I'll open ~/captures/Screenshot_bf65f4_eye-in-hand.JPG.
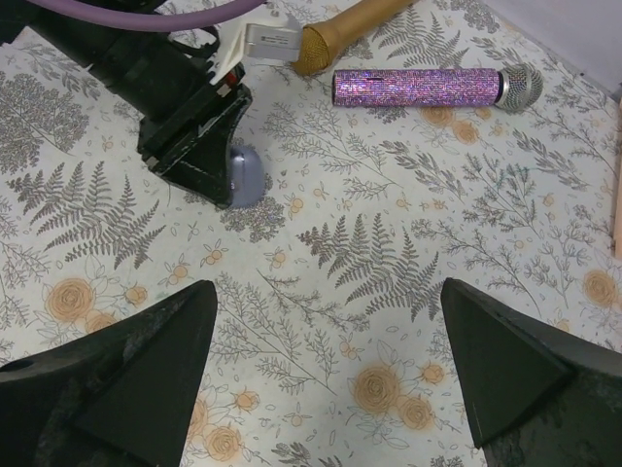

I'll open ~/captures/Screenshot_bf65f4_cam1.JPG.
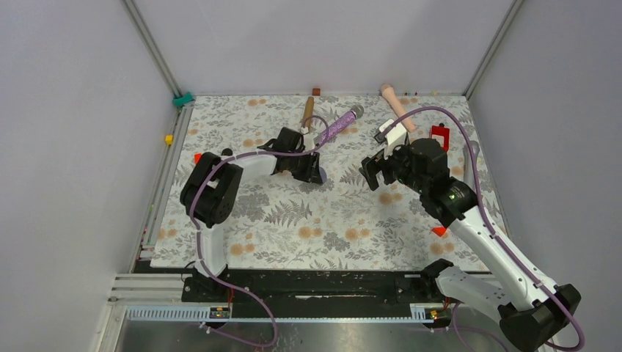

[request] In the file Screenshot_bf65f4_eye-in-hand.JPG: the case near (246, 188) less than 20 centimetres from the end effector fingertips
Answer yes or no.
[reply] no
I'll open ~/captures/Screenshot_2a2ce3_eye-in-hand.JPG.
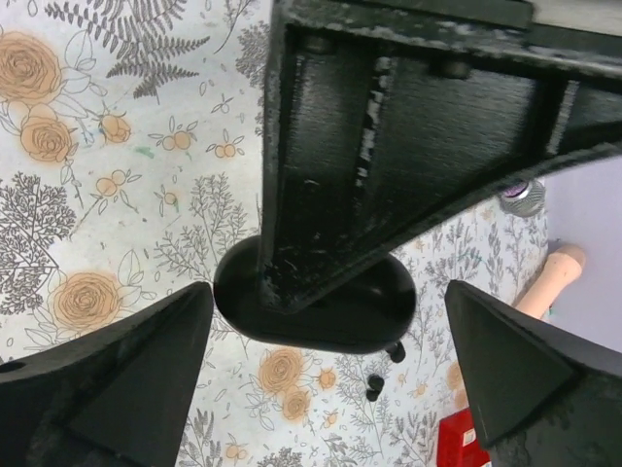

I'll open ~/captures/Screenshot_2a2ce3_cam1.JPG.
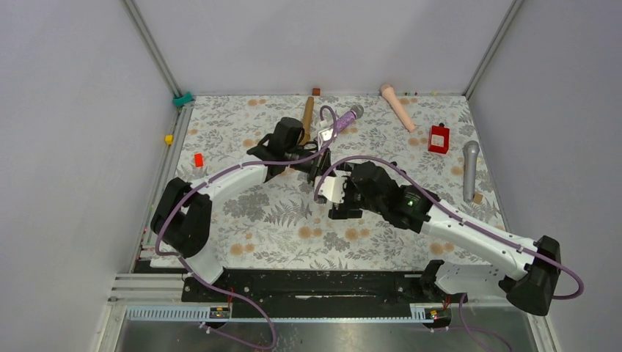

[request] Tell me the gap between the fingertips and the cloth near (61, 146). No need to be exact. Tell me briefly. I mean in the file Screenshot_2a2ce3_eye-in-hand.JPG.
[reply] Something like 21 centimetres.
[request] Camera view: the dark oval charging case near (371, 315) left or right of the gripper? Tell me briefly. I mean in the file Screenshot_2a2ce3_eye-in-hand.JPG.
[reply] Right.
